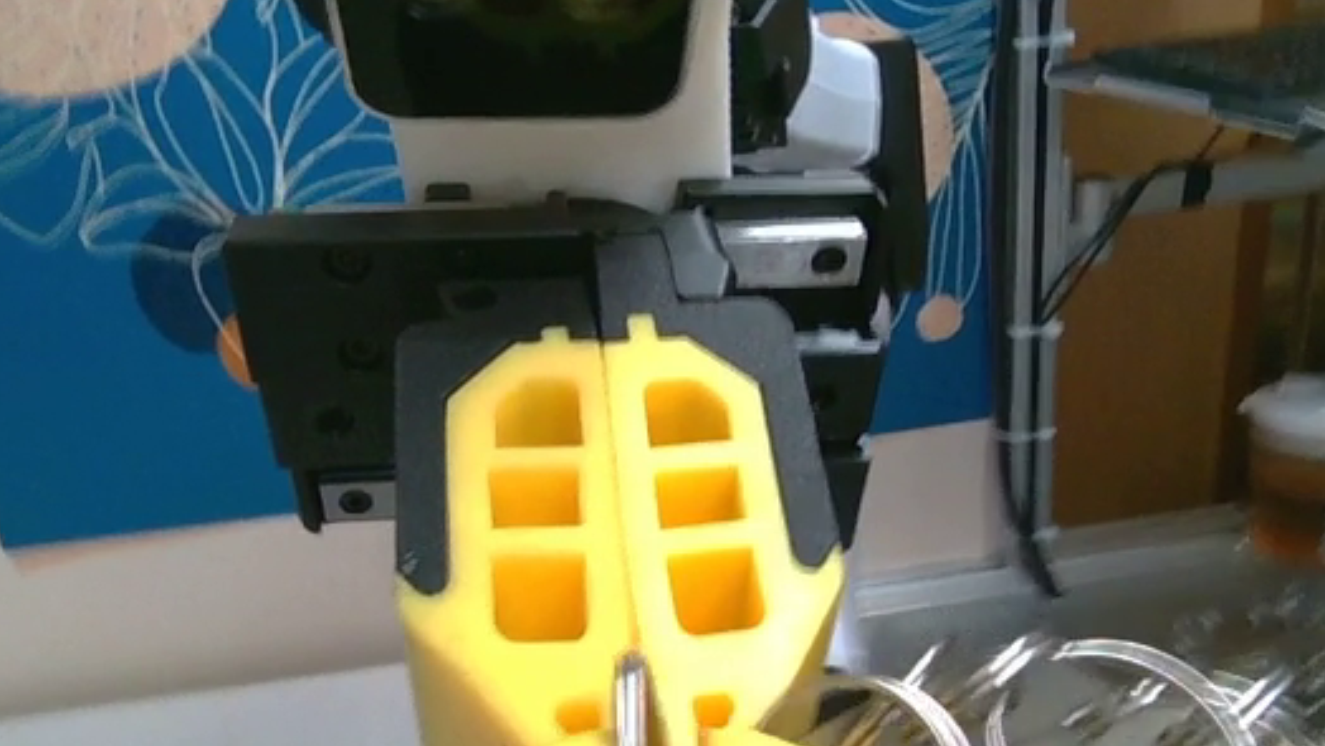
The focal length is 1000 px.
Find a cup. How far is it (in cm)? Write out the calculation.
Pixel: (1318, 426)
Edge pixels: (1319, 375), (1319, 570)
Size in the image = 570 − 375 = 195 px
Real size ≈ 15.0 cm
Distance from the camera = focal length × real size / size in the image = 1000 × 15.0 / 195 = 76.9 cm
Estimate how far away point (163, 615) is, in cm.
78.0
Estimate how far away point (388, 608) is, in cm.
79.3
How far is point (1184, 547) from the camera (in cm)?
80.3
